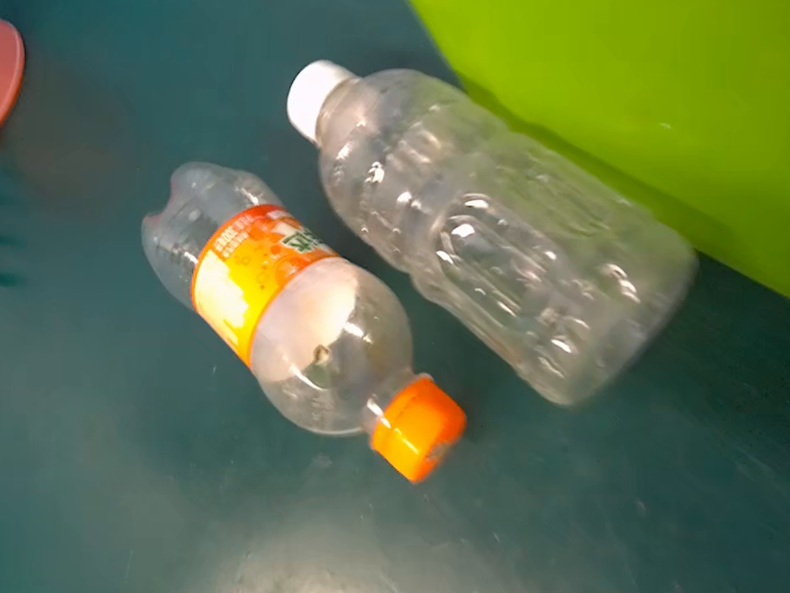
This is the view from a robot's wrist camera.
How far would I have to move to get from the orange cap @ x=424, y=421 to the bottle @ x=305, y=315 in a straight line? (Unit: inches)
2.1 in

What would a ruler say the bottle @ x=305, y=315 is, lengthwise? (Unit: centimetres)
15.5 cm

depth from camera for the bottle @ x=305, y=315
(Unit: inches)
7.9 in

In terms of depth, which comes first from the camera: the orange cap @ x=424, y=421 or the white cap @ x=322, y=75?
the orange cap

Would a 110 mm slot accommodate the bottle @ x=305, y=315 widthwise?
yes

